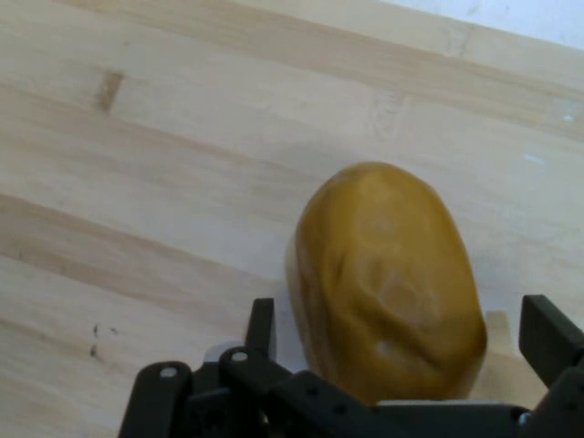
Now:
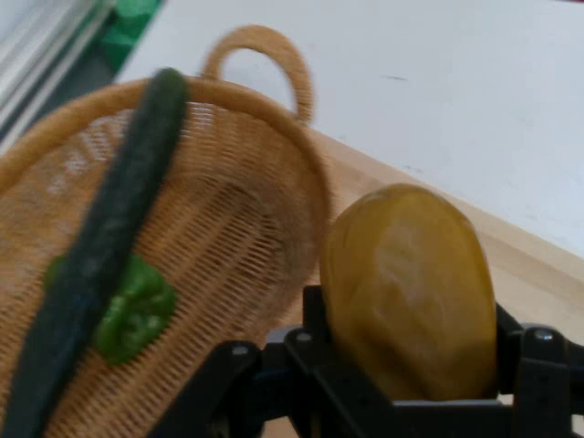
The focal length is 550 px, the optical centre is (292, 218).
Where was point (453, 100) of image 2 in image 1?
out of view
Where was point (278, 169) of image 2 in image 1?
out of view
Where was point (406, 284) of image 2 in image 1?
moved
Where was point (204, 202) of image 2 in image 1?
out of view
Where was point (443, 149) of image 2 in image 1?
out of view
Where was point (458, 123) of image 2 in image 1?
out of view
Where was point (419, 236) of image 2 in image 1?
moved
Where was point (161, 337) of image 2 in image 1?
out of view
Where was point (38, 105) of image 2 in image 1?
out of view
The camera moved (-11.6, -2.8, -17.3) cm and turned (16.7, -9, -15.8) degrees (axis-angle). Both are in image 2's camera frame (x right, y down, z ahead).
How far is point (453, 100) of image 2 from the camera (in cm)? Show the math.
Match in image 1: out of view, so can't triangulate
Estimated depth ≈ 55.0 cm
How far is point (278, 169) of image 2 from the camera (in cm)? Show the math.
Match in image 1: out of view, so can't triangulate
Estimated depth ≈ 47.0 cm
